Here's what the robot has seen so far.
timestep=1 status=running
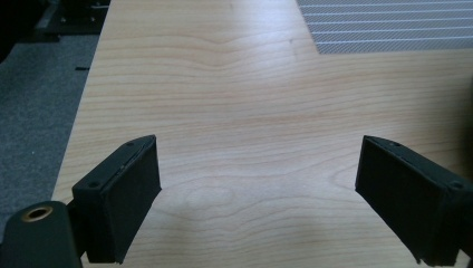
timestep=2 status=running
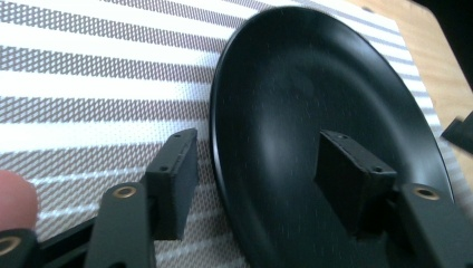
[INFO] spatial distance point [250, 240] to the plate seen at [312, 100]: 11.3cm
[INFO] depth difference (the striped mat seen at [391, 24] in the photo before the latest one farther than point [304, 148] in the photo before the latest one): 6.6cm
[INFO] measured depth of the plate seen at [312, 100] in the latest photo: 17.7cm
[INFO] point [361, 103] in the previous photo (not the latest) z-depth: 16.1cm
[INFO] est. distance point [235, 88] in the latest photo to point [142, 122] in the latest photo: 5.3cm
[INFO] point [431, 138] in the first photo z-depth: 14.8cm
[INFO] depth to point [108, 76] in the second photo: 11.5cm
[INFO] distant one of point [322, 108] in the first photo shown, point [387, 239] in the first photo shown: Point [322, 108] in the first photo shown
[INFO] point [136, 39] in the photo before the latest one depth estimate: 18.6cm
